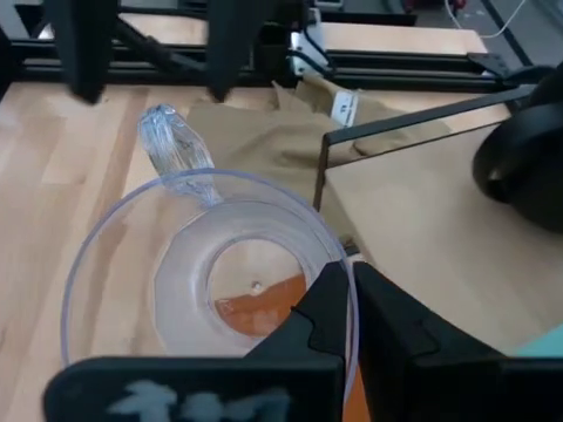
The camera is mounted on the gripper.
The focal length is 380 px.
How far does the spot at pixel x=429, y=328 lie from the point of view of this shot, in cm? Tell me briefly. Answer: I'd say 6.4 centimetres.
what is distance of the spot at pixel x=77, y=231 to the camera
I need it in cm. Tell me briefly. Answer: It's 41.7 centimetres away.
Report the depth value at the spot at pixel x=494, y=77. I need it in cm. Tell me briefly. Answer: Around 56.2 centimetres.
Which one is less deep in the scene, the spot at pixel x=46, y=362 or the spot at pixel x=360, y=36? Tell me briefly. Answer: The spot at pixel x=46, y=362 sits closer.
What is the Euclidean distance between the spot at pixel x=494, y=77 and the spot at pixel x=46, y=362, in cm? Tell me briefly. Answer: 67.0 centimetres
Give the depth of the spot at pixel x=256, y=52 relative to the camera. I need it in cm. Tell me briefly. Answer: Depth: 52.8 centimetres.
